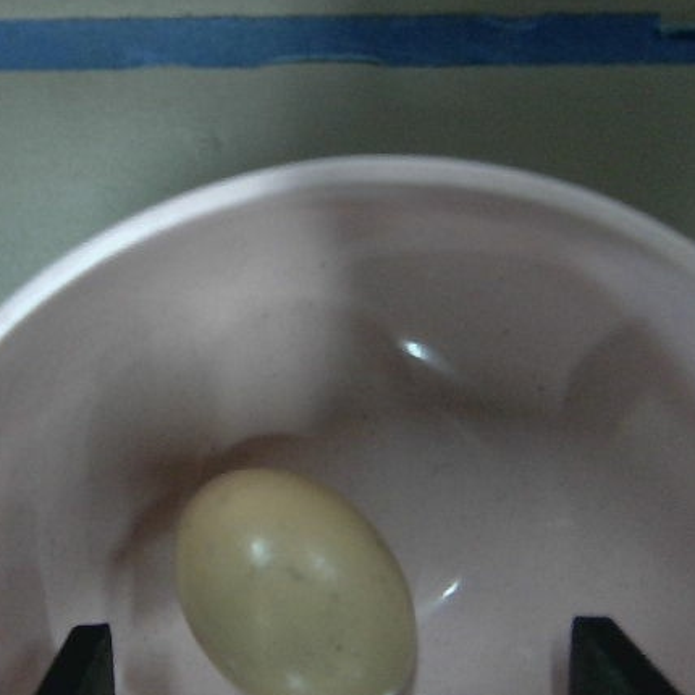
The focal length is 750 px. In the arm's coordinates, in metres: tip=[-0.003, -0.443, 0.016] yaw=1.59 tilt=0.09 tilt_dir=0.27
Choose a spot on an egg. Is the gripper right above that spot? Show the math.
Egg: pixel (296, 603)
Spot straight below the gripper: (335, 641)
Gap right in the image ≈ -0.009 m
Gap up in the image ≈ 0.017 m
Image right, in the arm's axes = (cos(yaw), sin(yaw)) = (cos(1.59), sin(1.59)) = (-0.019, 1.000)
Image up, in the arm's axes = (-sin(yaw), cos(yaw)) = (-1.000, -0.019)
Move = gap right · image right + gap up · image up = -0.009 · (-0.019, 1.000) + 0.017 · (-1.000, -0.019) = (-0.017, -0.009) m
Goal = tip + move = (-0.003, -0.443) + (-0.017, -0.009) = (-0.020, -0.452) m
Length of the move = √((-0.017)² + (-0.009)²) = 0.019 m
Lined up (within 0.02 m)? 0.019 < 0.02, so yes
